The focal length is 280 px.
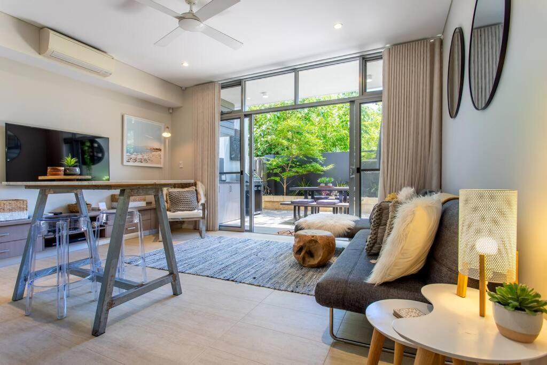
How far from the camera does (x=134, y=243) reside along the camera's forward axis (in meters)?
4.12

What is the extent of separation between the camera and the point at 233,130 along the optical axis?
5.18m

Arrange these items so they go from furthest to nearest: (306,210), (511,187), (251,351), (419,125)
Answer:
(306,210) > (419,125) > (251,351) > (511,187)

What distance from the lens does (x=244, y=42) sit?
3.66 metres

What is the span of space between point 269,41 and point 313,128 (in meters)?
5.40

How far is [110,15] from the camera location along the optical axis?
3.01 meters

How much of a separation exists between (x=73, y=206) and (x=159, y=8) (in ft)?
9.35

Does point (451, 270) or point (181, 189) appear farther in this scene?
point (181, 189)

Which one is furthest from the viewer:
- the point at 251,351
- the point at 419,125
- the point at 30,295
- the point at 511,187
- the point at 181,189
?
the point at 181,189

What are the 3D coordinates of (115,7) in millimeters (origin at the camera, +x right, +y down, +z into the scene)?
(-1624, -1803, 2867)

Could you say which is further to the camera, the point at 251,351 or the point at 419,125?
the point at 419,125

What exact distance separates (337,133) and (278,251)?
6.58 m

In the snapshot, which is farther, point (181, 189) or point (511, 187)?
point (181, 189)

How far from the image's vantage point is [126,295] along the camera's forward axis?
1.86 metres

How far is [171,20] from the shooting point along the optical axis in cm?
316

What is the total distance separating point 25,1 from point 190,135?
291 centimetres

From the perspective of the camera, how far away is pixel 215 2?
2.51m

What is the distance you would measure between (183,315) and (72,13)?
3280 millimetres

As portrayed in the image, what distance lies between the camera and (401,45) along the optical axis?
3670 mm

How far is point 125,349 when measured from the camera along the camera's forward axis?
1.54 m

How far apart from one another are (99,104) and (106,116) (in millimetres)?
193

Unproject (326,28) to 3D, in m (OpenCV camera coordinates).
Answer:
(0.63, -1.84, 3.32)

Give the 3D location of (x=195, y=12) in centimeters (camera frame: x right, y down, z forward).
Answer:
(-74, -163, 267)
